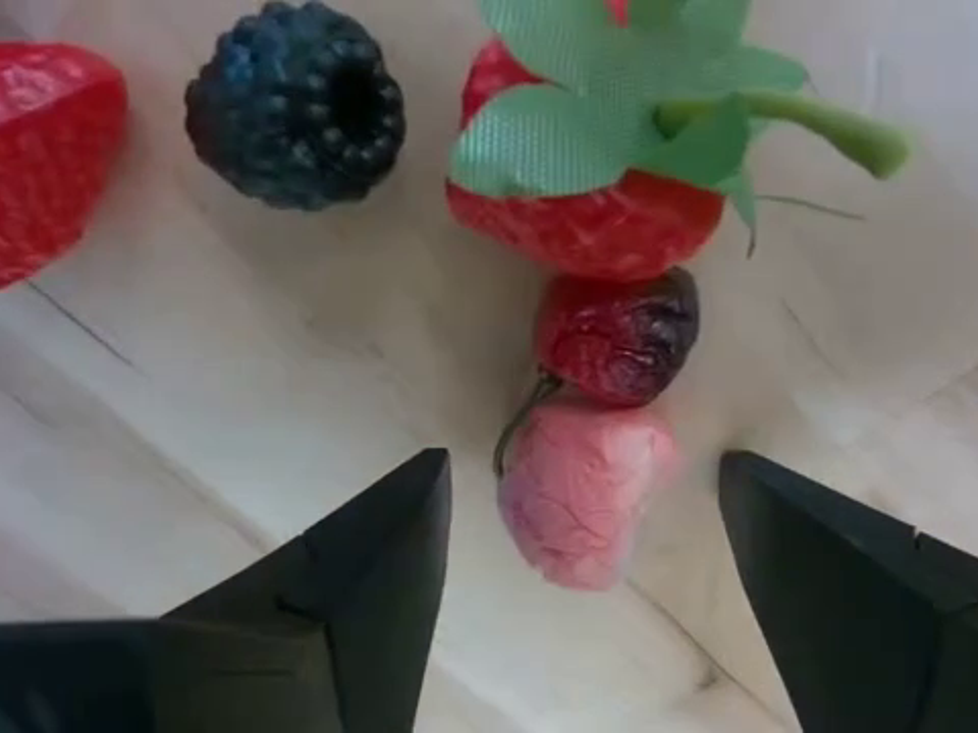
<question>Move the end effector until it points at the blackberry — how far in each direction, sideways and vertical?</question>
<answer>41 mm left; 58 mm up</answer>
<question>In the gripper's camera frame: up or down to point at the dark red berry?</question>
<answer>up</answer>
